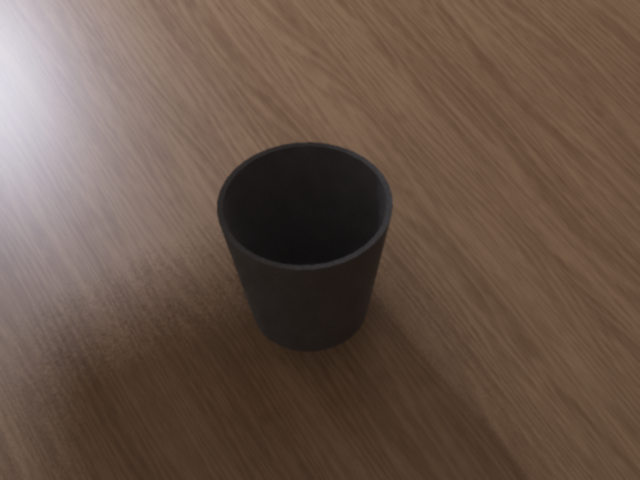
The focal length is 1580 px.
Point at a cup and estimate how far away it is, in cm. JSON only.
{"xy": [306, 227], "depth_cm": 87.9}
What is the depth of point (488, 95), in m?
0.990
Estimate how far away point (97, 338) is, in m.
0.867
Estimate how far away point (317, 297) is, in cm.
81.0
